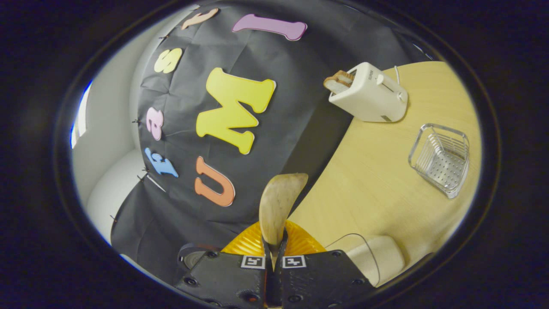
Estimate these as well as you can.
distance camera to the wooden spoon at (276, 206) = 9.6 cm.
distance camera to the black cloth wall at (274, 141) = 57.0 cm.
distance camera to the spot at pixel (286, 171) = 64.1 cm.
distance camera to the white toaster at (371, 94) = 22.7 cm.
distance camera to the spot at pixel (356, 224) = 30.6 cm.
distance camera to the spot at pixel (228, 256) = 6.5 cm.
